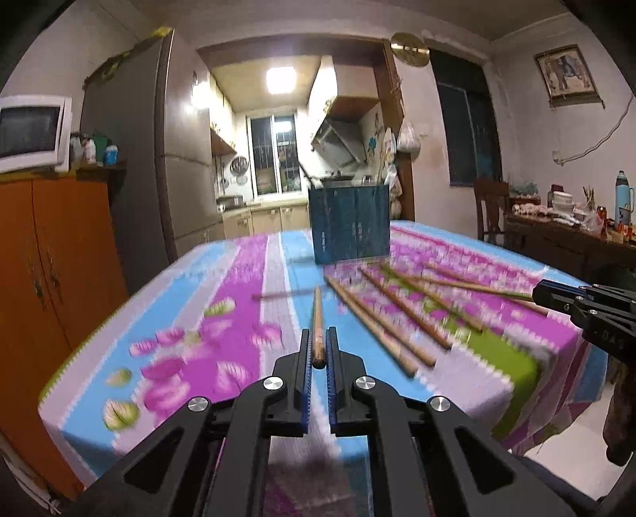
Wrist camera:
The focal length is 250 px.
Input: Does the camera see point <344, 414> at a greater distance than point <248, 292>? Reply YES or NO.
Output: NO
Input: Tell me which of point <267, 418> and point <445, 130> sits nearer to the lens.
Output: That would be point <267, 418>.
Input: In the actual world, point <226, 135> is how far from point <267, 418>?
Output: Around 3179 millimeters.
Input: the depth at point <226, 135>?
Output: About 2520 millimeters.
